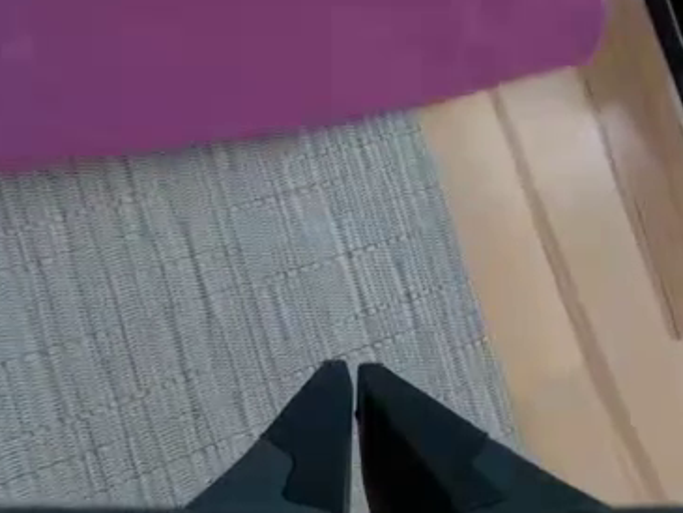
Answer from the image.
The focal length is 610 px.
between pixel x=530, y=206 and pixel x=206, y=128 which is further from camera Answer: pixel x=530, y=206
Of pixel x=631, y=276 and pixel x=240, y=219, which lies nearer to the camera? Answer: pixel x=240, y=219
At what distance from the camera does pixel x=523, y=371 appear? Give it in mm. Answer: 219 mm
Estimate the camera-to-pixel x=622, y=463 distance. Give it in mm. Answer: 229 mm
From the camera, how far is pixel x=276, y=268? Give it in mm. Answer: 191 mm
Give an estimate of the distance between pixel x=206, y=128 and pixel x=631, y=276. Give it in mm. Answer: 172 mm
